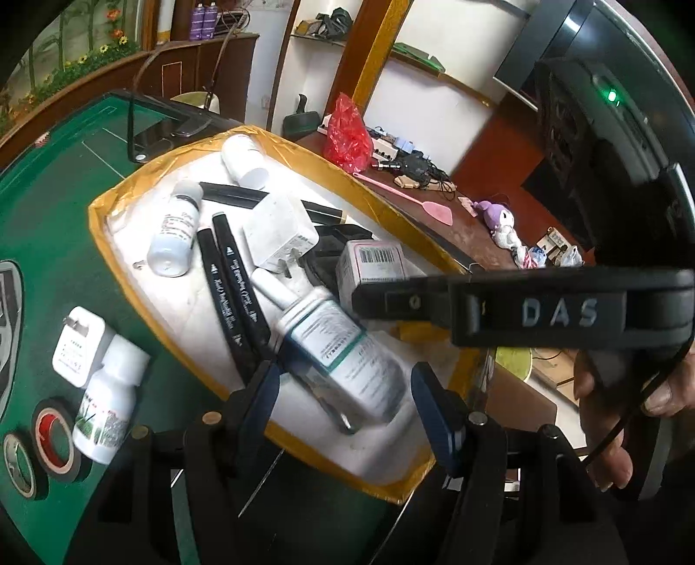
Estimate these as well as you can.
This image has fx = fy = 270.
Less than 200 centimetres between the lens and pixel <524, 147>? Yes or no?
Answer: Yes.
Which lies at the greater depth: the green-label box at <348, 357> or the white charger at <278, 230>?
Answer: white charger
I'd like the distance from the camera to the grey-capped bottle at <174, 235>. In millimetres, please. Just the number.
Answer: 150
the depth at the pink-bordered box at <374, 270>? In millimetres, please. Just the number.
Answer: 147
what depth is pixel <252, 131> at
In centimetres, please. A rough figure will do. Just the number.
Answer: 23
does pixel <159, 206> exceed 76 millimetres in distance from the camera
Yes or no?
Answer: Yes.
